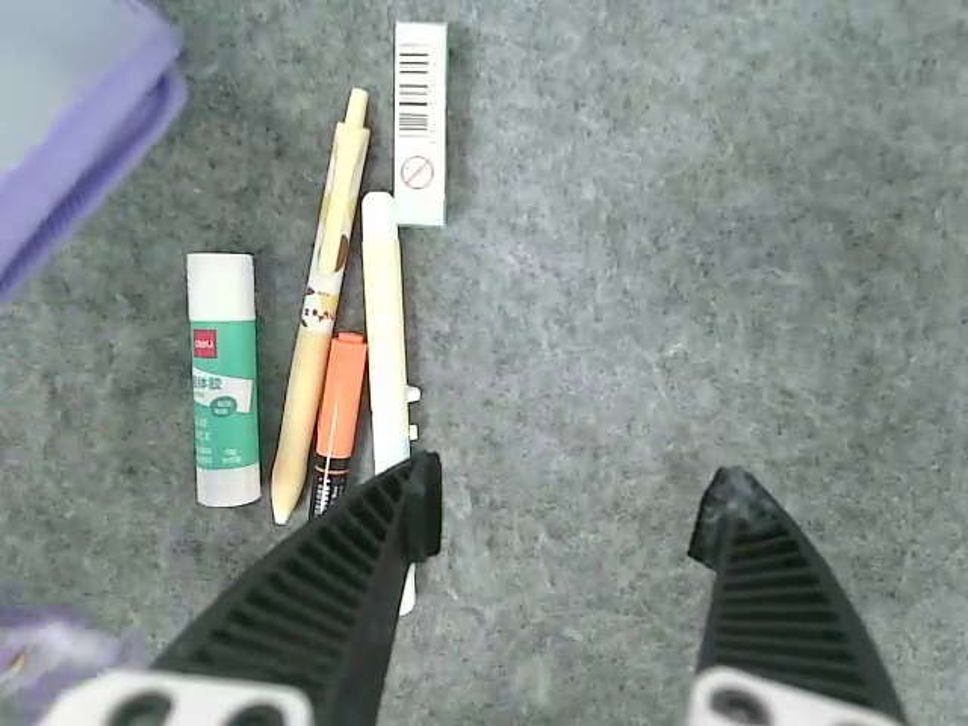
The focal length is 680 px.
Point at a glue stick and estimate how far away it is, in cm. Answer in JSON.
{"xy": [221, 380], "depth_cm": 21.7}
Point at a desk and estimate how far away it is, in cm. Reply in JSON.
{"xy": [681, 227], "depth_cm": 23.0}
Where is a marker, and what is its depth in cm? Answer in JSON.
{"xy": [341, 400], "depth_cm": 22.4}
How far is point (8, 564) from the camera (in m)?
0.240
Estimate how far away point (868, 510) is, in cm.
23.8
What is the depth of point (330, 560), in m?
0.100
